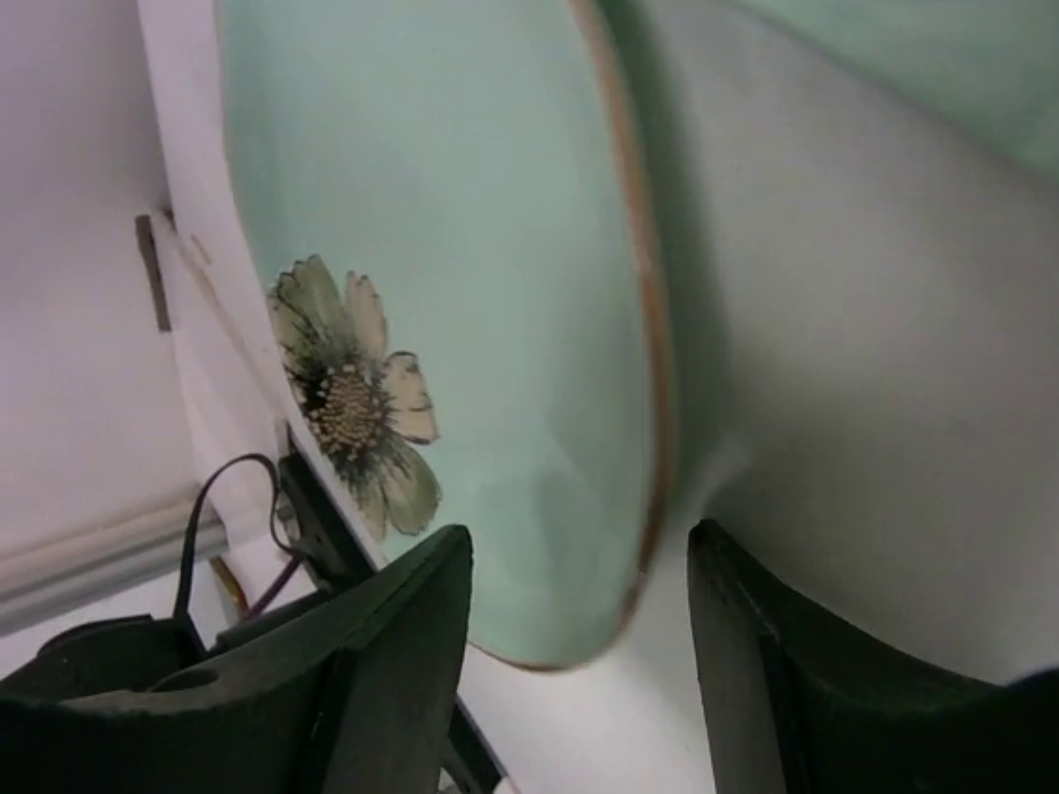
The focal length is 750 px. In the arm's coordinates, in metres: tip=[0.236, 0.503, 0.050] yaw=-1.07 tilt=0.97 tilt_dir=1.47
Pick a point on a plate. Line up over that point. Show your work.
Plate: pixel (435, 269)
Going straight down, the gripper lands at: (624, 519)
Offset right in the picture ~ -0.067 m
Offset up in the picture ~ 0.044 m
Picture right, in the arm's axes = (cos(yaw), sin(yaw)) = (cos(-1.07), sin(-1.07)) = (0.480, -0.877)
Picture up, in the arm's axes = (-sin(yaw), cos(yaw)) = (0.877, 0.480)
Move = offset right * picture right + offset up * picture up = -0.067 * (0.480, -0.877) + 0.044 * (0.877, 0.480) = (0.006, 0.080) m
New position = tip + move = (0.236, 0.503) + (0.006, 0.080) = (0.242, 0.583) m
Distance to move = sqrt(0.006**2 + 0.080**2) = 0.080 m
Already lined up (within 0.02 m)? 0.080 >= 0.02, so no
